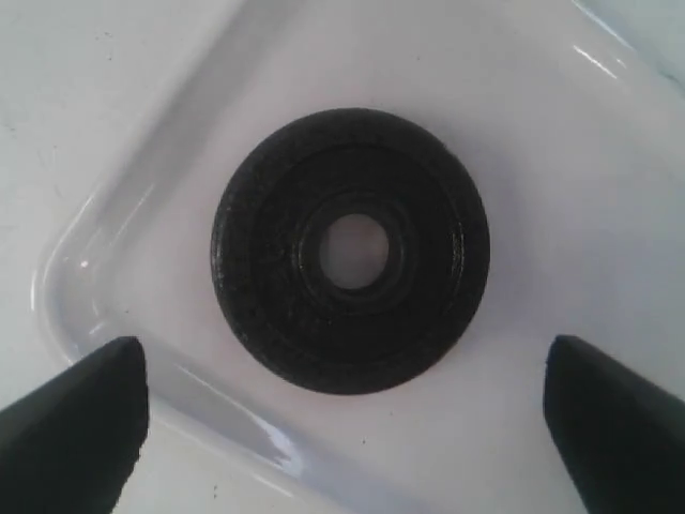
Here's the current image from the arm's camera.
sideways alignment to the white tray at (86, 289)	83 millimeters left
hand move to the black plate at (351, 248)	2 millimeters right, then 3 millimeters up, then 68 millimeters forward
viewer distance to the white tray	170 millimeters
